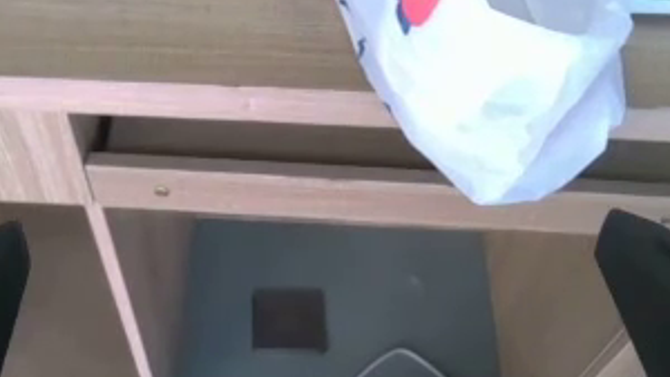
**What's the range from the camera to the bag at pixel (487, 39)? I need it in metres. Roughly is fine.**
Measured from the camera, the bag at pixel (487, 39) is 0.35 m away.

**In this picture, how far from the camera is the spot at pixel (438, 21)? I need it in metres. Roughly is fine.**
The camera is separated from the spot at pixel (438, 21) by 0.36 m.

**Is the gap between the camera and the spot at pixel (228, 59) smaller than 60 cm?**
yes

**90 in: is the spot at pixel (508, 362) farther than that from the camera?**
no

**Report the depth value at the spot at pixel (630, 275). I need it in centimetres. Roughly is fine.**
The estimated depth of the spot at pixel (630, 275) from the camera is 13 cm.

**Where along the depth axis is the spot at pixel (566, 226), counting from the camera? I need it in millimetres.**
Measured from the camera, the spot at pixel (566, 226) is 590 mm away.

